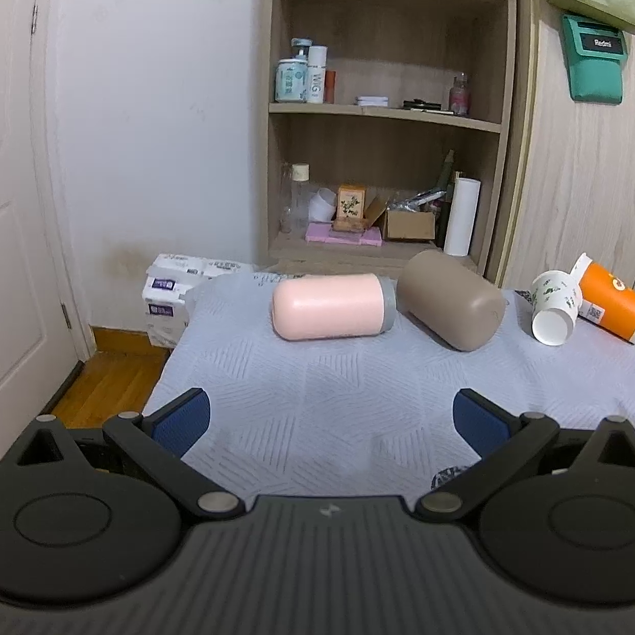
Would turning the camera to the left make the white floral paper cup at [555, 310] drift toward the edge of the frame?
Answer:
Yes.
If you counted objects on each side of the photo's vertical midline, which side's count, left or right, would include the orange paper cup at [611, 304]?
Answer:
Right.
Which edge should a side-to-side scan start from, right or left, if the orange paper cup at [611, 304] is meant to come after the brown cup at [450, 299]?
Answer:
Left.
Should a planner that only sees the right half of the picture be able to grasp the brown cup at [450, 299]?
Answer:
Yes.
